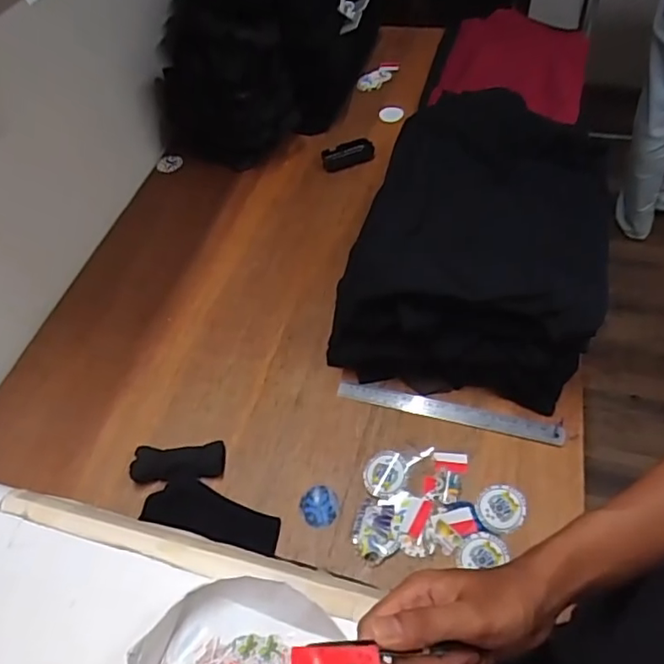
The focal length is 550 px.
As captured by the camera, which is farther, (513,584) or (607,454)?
(607,454)

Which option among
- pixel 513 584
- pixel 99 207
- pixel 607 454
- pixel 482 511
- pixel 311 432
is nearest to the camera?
pixel 513 584

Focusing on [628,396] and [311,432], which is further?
[628,396]

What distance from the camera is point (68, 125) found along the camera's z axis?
1.017 meters

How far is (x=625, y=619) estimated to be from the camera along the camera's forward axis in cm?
39.5

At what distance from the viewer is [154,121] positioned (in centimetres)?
118.0

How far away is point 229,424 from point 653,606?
58.1cm

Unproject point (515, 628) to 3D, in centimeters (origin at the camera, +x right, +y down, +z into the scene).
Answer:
(11.6, 18.6, 35.3)

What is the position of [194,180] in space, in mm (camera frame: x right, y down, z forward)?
(-291, -323, 1163)

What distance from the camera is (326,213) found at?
109.1cm

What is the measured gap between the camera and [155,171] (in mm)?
1195

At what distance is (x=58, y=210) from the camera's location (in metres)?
1.050

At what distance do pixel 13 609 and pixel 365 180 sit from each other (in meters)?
0.893

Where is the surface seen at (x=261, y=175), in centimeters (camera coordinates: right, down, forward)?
(-14.8, -33.4, 116.0)

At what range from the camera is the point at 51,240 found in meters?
1.048

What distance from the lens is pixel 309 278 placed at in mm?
1013

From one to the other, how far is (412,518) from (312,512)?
0.431 ft

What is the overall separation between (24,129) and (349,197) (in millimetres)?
599

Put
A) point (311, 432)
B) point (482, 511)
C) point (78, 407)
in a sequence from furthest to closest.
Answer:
point (78, 407)
point (311, 432)
point (482, 511)

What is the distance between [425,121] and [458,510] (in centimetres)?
72.3

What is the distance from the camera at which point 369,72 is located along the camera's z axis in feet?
4.512

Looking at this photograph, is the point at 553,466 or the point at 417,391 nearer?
the point at 553,466

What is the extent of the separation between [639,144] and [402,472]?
1664 millimetres
